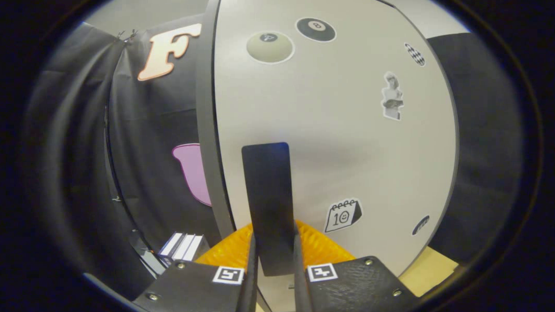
How far would I have to move to get from the dark flat handle seen at (267, 190) to the white cabinet door seen at (344, 134) in a straight line?
3.5in.
How far would I have to move to get from pixel (264, 241) to pixel (402, 120) in a straight line?
7.5in.
How far would I have to move to get from pixel (397, 101) to pixel (195, 140) in a straight line?
22.0in.
How far would I have to move to get from pixel (201, 201) to pixel (357, 87) in a straight line?
24.4in.
